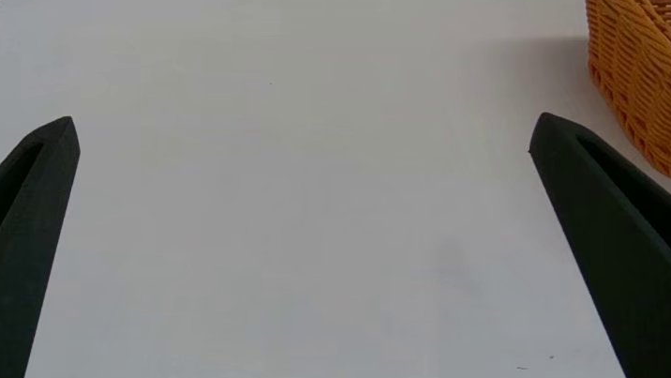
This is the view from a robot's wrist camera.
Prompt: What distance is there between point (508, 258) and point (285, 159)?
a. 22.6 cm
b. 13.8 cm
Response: b

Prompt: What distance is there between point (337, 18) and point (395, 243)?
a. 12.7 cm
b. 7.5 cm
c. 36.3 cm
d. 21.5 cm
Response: d

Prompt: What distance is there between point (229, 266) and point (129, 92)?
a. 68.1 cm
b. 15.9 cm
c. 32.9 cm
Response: b

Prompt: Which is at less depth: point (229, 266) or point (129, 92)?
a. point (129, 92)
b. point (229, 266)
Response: b

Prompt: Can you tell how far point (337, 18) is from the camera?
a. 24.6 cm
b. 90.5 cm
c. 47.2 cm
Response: c

